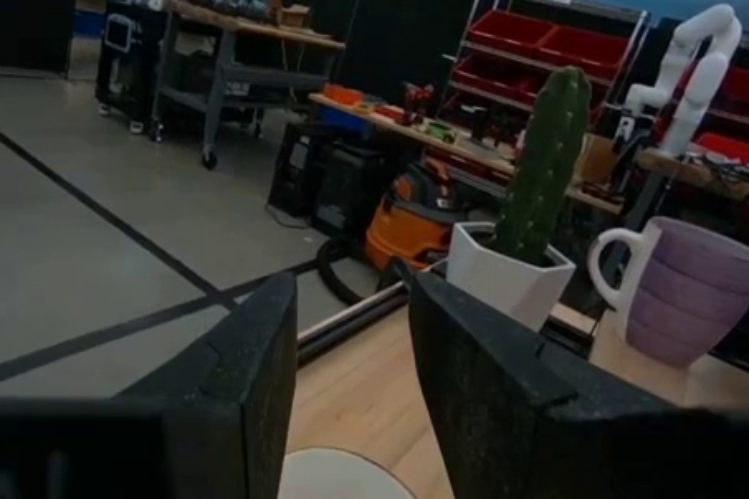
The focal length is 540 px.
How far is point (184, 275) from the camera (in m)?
2.399
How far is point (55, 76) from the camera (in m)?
4.942
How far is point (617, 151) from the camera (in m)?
2.453
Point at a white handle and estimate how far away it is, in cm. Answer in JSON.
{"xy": [624, 235], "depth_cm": 44.7}
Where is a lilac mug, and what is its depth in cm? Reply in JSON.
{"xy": [696, 275], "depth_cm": 40.5}
